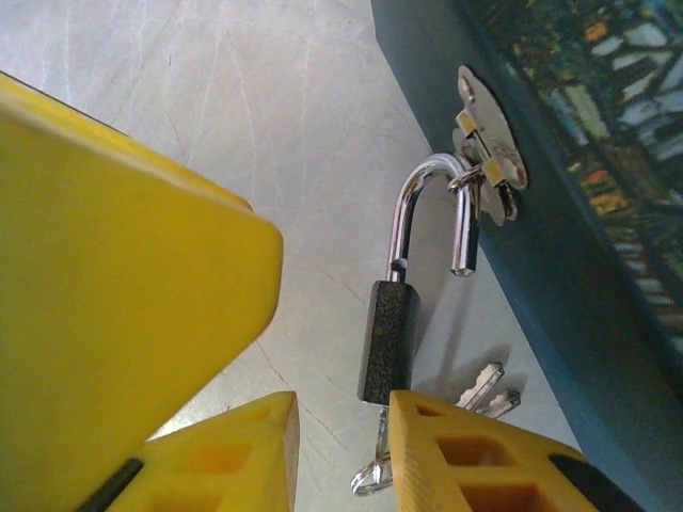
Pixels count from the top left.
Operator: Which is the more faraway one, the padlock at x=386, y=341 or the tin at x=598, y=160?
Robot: the padlock
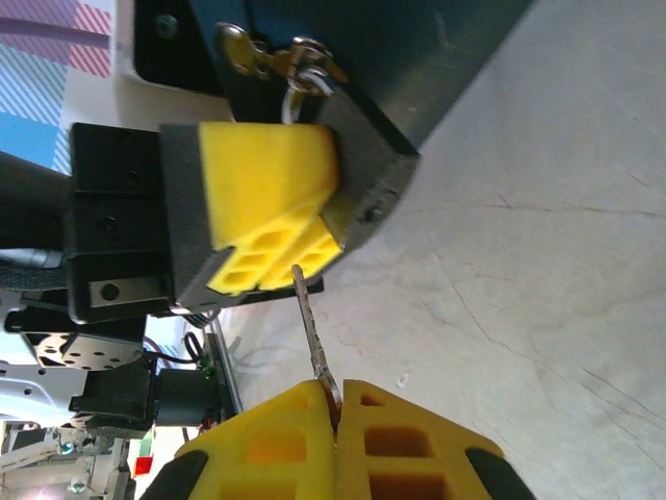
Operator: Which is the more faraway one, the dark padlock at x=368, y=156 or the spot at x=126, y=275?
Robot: the spot at x=126, y=275
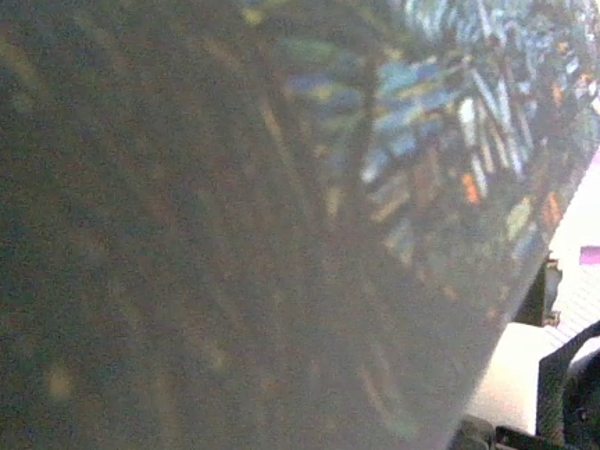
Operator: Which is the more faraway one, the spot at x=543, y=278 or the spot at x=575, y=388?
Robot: the spot at x=575, y=388
